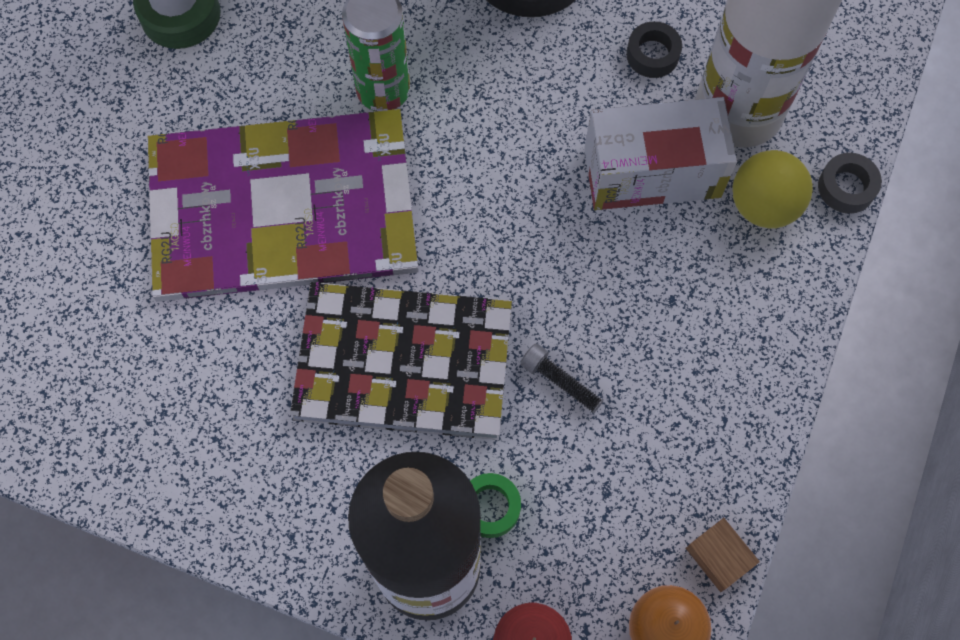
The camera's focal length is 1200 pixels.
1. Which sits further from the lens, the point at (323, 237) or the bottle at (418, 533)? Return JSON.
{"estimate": "point at (323, 237)"}
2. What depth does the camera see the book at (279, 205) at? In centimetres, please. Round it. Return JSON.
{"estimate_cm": 111}
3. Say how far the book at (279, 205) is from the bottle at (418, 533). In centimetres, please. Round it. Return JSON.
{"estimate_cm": 46}
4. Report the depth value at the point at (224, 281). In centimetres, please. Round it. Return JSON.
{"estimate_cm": 109}
